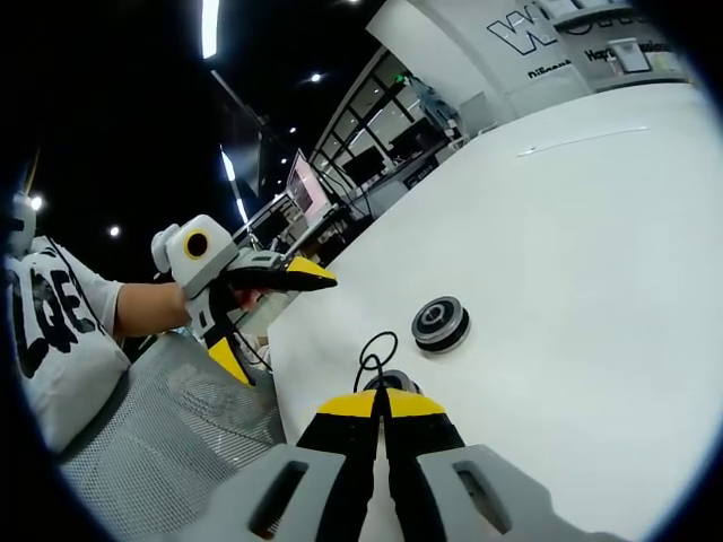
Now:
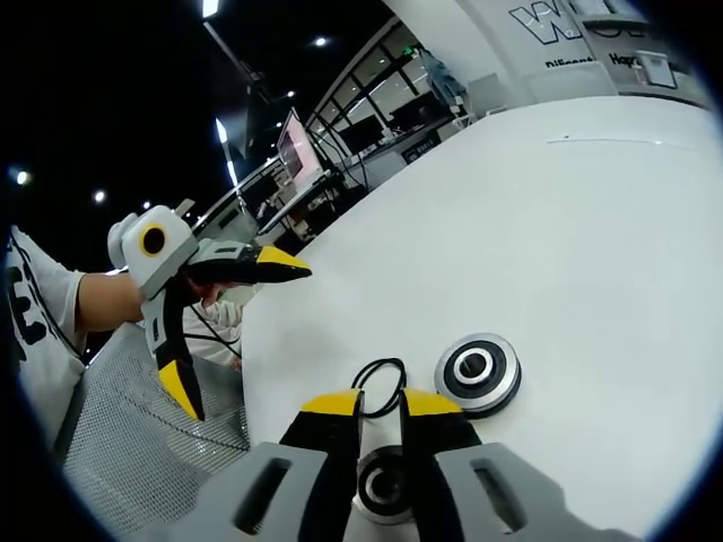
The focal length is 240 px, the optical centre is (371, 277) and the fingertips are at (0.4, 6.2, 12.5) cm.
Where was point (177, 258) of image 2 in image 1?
[219, 261]
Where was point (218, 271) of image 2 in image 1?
[254, 278]
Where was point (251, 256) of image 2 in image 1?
[282, 266]
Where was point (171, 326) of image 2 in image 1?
[218, 315]
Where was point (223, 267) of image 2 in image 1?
[258, 274]
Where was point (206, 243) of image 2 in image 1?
[245, 251]
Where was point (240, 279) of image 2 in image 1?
[273, 286]
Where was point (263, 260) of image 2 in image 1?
[293, 269]
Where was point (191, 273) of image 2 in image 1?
[230, 279]
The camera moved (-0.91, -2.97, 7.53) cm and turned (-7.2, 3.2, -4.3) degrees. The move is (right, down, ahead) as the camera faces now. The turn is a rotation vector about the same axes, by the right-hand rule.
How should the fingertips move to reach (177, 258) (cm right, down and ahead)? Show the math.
In image 1: (219, 261)
Lens distortion: too large to triangulate
Depth ≈ 16.8 cm
Right of the camera ≈ -18.0 cm
Down from the camera ≈ -1.8 cm
From the fingertips = (right, down, depth) - fingertips = (-18.0, -1.8, 16.8) - (0.4, 6.2, 12.5) = (-18.4, -8.0, 4.3) cm
Would closing now pinch that exact spot? no
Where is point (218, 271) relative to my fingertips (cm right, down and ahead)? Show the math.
In image 1: (254, 278)
Lens distortion: too large to triangulate
Depth ≈ 19.0 cm
Right of the camera ≈ -14.3 cm
Down from the camera ≈ -0.5 cm
From the fingertips = (right, down, depth) - fingertips = (-14.3, -0.5, 19.0) - (0.4, 6.2, 12.5) = (-14.7, -6.7, 6.5) cm
Would closing now pinch that exact spot? no
